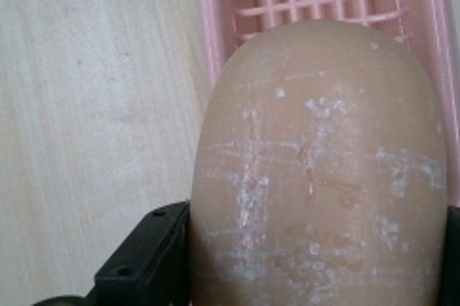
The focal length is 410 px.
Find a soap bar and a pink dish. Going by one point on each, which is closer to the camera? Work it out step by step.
Soap bar: pixel (320, 196), depth ≈ 7.3 cm
Pink dish: pixel (394, 2), depth ≈ 15.8 cm
Compare the depths: 7.3 < 15.8
Answer: soap bar
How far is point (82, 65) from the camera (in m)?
0.181
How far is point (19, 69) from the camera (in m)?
0.183
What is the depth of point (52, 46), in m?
0.182
